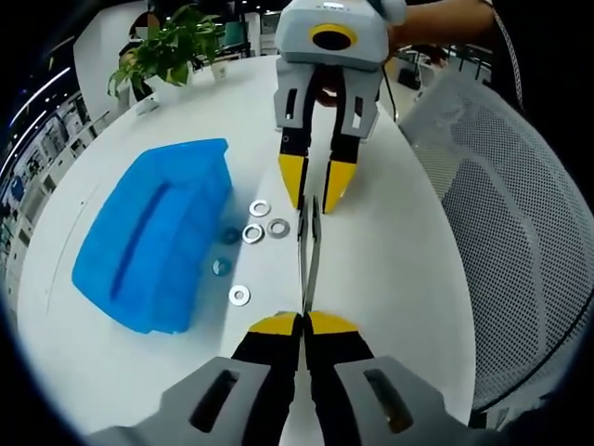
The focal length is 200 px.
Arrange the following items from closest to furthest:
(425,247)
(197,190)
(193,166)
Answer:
(197,190), (425,247), (193,166)

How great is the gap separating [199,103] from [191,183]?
367 millimetres

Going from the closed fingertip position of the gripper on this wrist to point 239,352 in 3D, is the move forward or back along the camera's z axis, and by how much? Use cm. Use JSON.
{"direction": "back", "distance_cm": 5.4}

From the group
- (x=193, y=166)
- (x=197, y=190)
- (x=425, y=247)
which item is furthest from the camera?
(x=193, y=166)

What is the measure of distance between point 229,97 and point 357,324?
0.524m

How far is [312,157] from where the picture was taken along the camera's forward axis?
224mm

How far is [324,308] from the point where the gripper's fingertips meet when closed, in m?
0.015

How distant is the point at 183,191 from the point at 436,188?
0.352 metres

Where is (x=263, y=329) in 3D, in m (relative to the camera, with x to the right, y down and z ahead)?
(-0.019, 0.053, 0.087)

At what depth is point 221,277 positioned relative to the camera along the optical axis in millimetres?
138

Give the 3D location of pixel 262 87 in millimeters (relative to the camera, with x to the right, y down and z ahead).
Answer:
(-103, -365, 427)

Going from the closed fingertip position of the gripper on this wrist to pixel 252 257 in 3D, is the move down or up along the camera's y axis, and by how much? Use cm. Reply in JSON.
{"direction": "up", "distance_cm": 3.2}

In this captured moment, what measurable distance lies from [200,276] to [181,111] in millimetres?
461

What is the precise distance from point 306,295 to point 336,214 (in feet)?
0.255

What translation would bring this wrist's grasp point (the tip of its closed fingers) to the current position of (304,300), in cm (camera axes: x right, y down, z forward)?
(-0.1, -0.6, 1.2)

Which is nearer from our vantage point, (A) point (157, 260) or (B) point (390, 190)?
(A) point (157, 260)

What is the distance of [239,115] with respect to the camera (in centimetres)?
31.1

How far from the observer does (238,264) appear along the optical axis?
145 millimetres

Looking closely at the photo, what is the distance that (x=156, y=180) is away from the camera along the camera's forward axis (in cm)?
18.7

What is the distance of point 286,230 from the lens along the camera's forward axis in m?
0.162

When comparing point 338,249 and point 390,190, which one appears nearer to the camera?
point 338,249

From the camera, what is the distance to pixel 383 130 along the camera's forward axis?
0.276 meters

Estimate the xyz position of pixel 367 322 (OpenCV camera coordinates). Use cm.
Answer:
(4.6, 6.8, 11.7)

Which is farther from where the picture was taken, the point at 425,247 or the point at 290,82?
the point at 425,247

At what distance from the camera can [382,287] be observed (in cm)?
13.2

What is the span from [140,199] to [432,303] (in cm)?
30.2

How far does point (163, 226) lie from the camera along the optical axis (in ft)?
0.534
